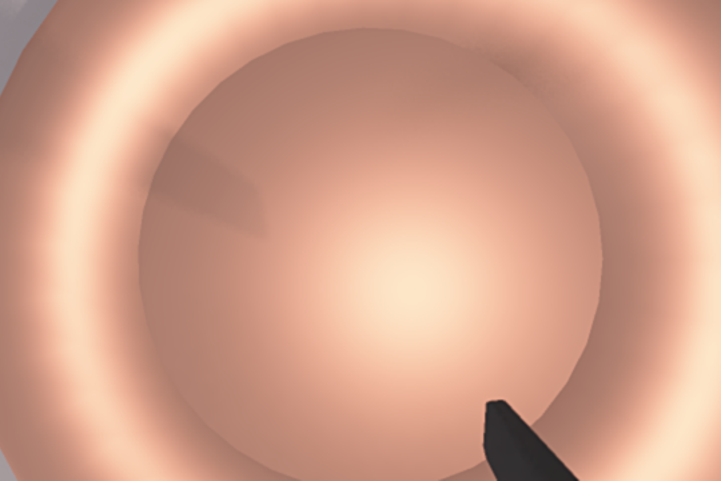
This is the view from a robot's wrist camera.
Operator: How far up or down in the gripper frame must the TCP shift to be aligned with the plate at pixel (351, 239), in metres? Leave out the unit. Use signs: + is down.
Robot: -0.010
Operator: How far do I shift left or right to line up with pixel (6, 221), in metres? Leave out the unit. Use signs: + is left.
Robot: 0.053
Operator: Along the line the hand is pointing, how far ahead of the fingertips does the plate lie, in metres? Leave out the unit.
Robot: 0.070
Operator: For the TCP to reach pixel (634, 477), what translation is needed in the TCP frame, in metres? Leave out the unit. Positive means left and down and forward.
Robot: [-0.090, 0.032, 0.035]
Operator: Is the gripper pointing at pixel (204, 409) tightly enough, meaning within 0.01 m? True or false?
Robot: false
